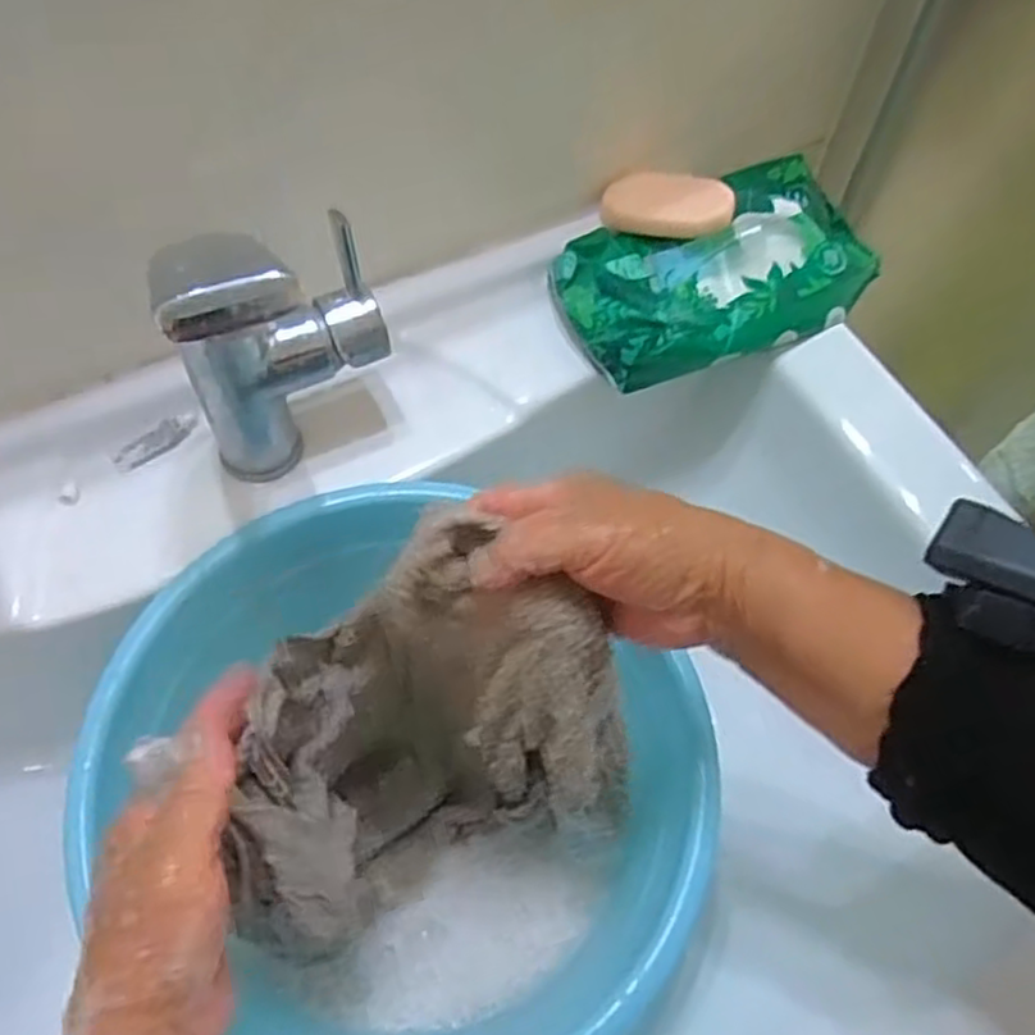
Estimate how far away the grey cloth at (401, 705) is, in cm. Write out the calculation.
Edge pixels: (237, 934), (592, 599)
Real size ≈ 25.1 cm
Size in the image = √((592 − 237)² + (934 − 599)²) = 488 px
Focal length ≈ 900 px
Distance from the camera = focal length × real size / size in the image = 900 × 25.1 / 488 = 46.3 cm
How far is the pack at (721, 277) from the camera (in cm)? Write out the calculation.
Edge pixels: (572, 337), (848, 223)
Real size ≈ 19.9 cm
Size in the image = √((848 − 572)² + (337 − 223)²) = 299 px
Distance from the camera = focal length × real size / size in the image = 900 × 19.9 / 299 = 59.9 cm
